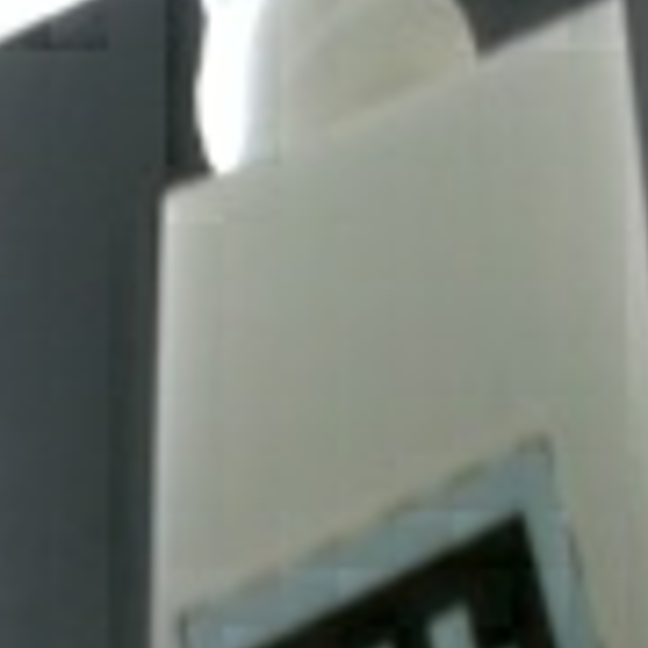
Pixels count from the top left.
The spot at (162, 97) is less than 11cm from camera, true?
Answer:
No.
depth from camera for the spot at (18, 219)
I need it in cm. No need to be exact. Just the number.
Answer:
28
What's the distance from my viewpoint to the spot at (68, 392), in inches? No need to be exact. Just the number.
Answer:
12
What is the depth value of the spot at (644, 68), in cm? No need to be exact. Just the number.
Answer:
30
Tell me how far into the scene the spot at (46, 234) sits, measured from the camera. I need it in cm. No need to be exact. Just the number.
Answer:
28
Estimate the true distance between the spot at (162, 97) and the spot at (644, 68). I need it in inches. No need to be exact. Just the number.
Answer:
5
